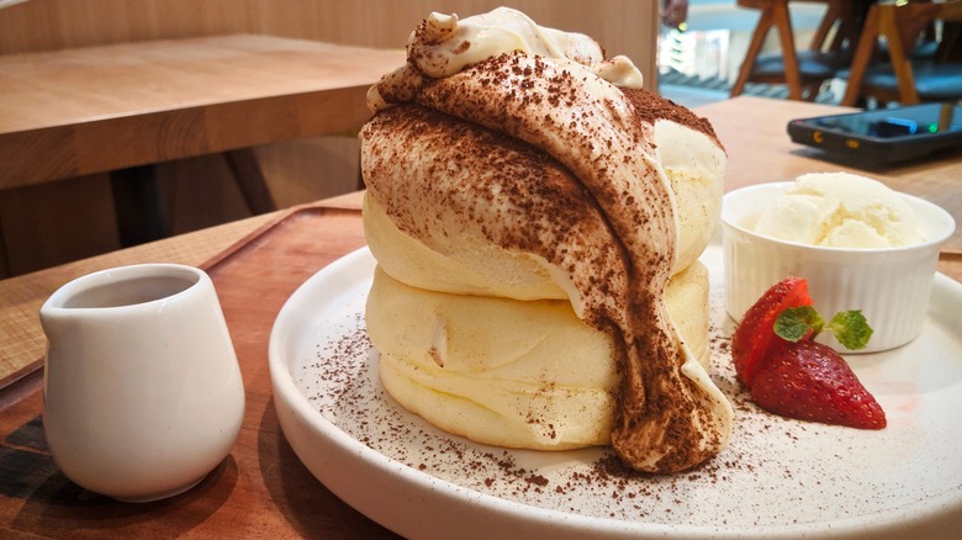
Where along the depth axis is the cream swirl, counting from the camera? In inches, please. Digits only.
13.3

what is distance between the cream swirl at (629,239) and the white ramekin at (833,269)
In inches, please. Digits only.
4.8

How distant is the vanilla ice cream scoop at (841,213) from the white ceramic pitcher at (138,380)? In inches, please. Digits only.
10.1

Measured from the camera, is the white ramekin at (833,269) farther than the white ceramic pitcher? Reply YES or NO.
YES.

